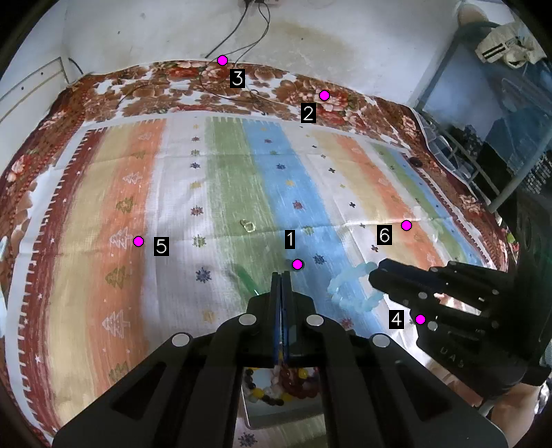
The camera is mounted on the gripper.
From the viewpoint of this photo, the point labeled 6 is 49.5 centimetres away.
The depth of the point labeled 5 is 27.2 centimetres.
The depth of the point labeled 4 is 9.9 centimetres.
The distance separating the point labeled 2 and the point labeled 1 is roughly 83.5 centimetres.
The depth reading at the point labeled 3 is 72.7 centimetres.
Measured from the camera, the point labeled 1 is 33.2 centimetres away.
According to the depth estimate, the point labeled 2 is 81.4 centimetres from the camera.
